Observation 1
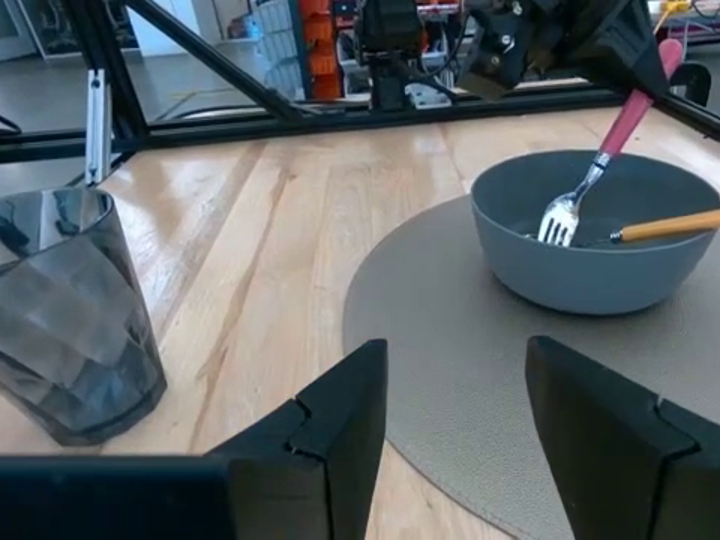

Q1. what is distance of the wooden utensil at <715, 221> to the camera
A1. About 0.279m.

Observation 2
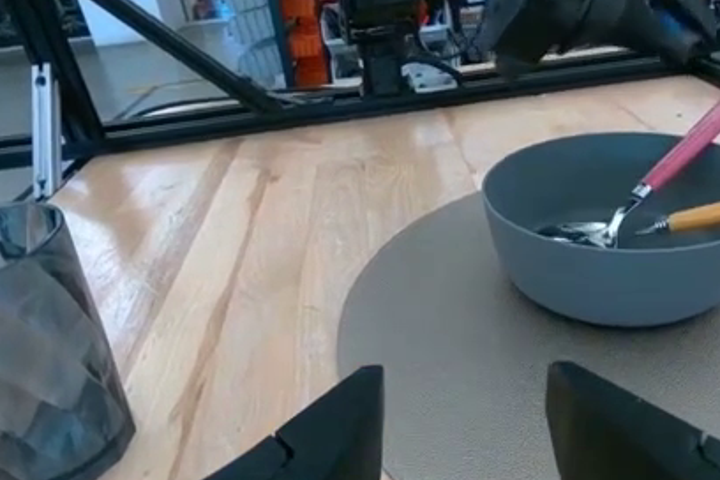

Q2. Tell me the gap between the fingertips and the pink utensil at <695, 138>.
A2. About 0.301m.

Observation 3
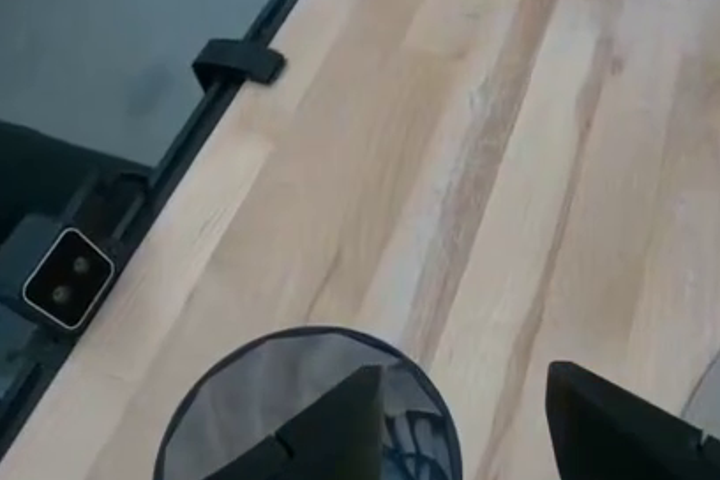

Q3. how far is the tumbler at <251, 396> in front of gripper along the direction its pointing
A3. About 0.063m.

